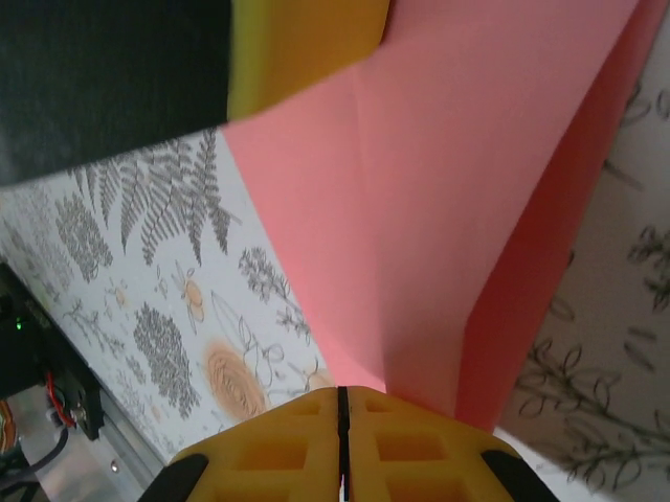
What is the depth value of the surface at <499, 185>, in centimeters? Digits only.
7.6
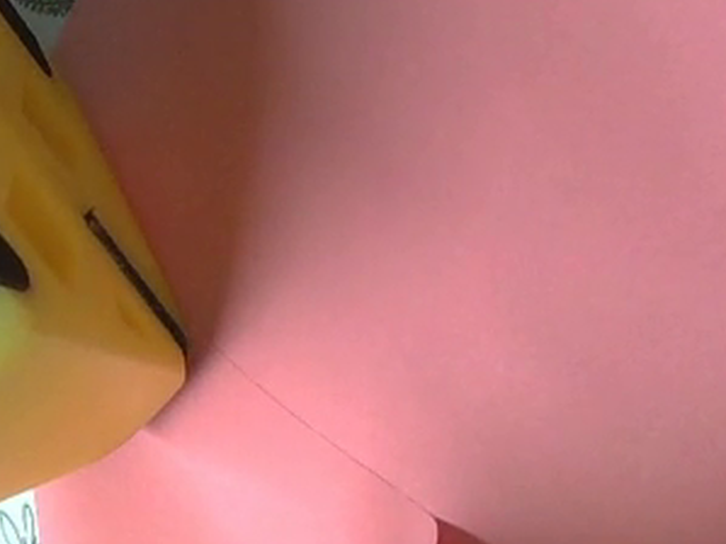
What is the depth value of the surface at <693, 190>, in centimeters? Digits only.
8.6
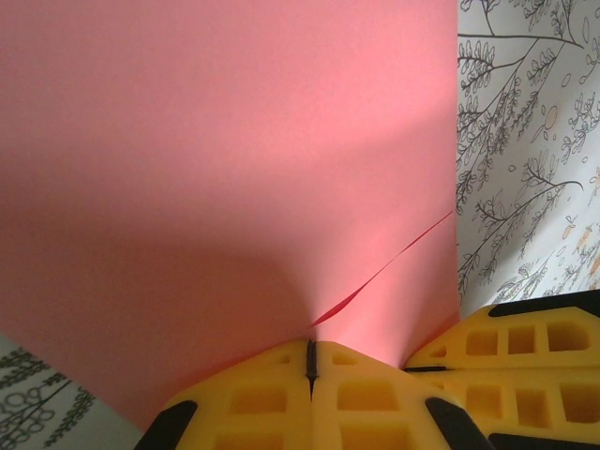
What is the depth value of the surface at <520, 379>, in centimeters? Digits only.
10.2
